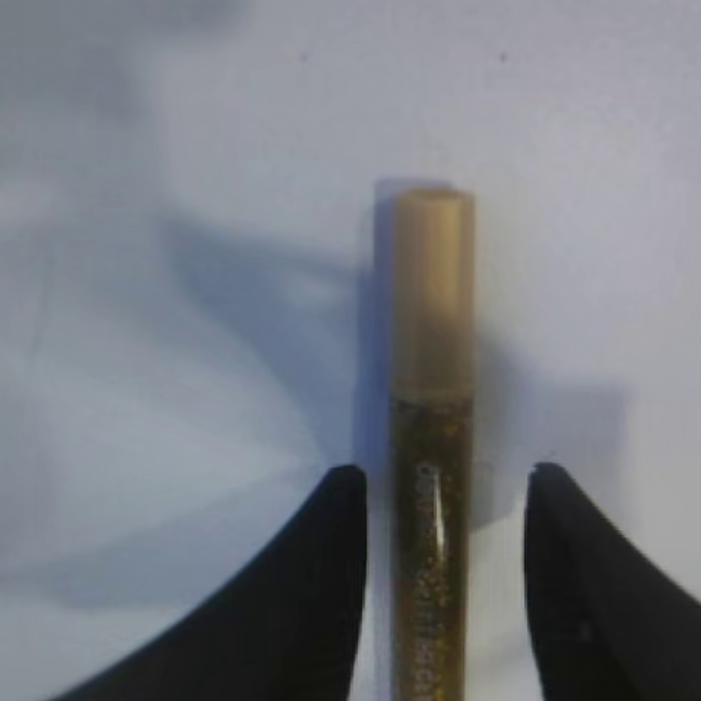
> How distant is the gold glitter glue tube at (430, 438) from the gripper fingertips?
roughly 1.8 centimetres
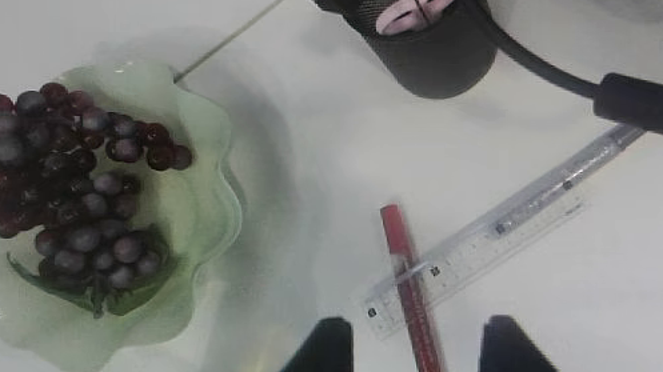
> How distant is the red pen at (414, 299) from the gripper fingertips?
roughly 30.9 centimetres
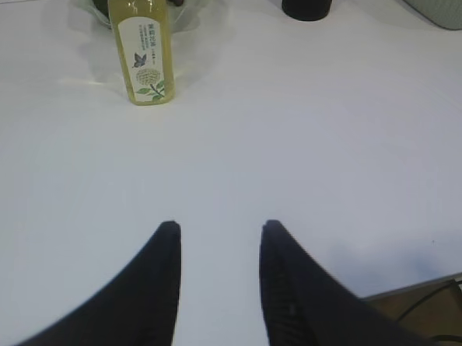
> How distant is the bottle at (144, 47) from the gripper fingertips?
roughly 34.2 centimetres
